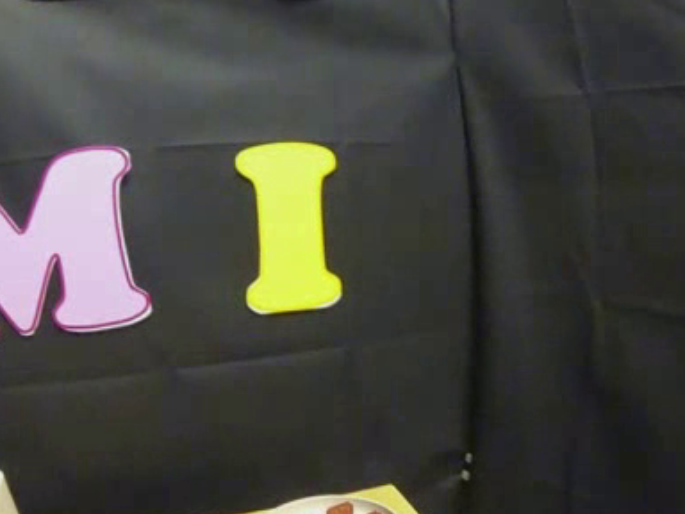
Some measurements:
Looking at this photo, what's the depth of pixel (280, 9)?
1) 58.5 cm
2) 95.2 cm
2)
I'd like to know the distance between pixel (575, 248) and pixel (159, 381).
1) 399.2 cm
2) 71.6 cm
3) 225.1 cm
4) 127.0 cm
2)
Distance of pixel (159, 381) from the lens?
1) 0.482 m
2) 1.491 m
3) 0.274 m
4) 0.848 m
4)
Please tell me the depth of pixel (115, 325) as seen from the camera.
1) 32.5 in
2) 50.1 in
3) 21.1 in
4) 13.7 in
1)
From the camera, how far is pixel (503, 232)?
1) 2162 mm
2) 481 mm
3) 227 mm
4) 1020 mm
4)
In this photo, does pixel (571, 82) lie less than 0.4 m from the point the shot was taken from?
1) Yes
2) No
2)
